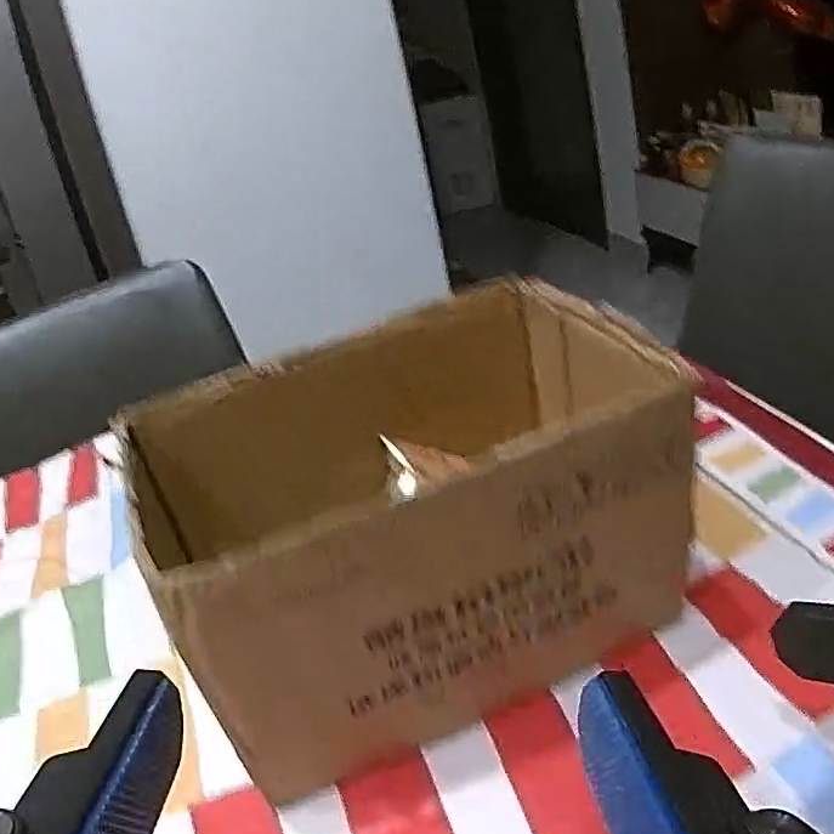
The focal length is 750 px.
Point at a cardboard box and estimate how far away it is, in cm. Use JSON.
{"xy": [344, 622], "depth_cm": 27.9}
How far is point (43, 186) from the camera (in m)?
1.309
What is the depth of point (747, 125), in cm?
226.0
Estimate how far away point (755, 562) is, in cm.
39.3
